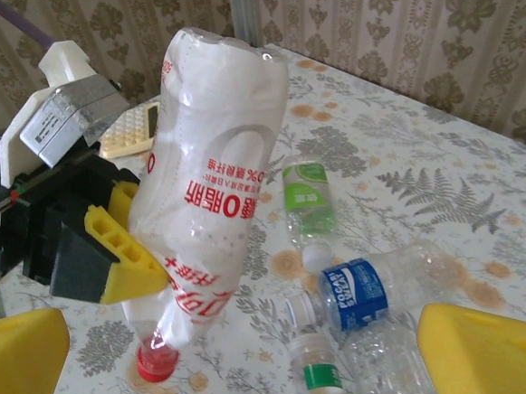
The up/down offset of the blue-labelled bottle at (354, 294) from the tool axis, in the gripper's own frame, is 15cm down.
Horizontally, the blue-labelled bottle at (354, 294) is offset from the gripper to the right.
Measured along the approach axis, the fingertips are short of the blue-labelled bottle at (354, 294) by 18cm.
